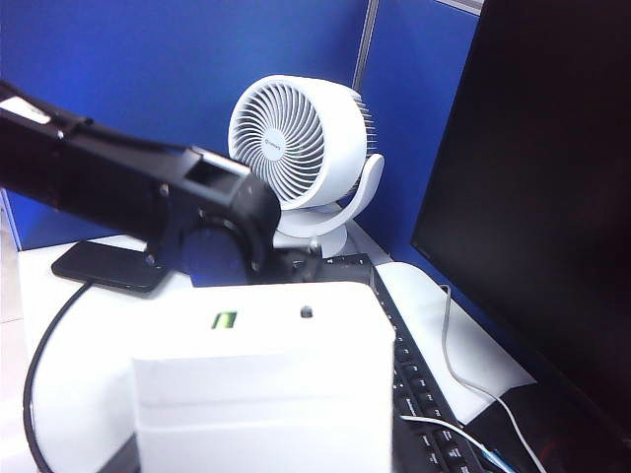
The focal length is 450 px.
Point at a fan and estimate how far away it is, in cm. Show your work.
Position in the image: (303, 130)
Edges: (270, 76), (345, 225)
Apparent size = √((345 - 270)² + (225 - 76)²) = 167 px
True size ≈ 25.0 cm
Distance from the camera = focal length · true size / apparent size = 450 · 25.0 / 167 = 67.4 cm
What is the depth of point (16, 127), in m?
0.246
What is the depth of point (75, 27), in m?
0.592
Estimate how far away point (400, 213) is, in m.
0.800
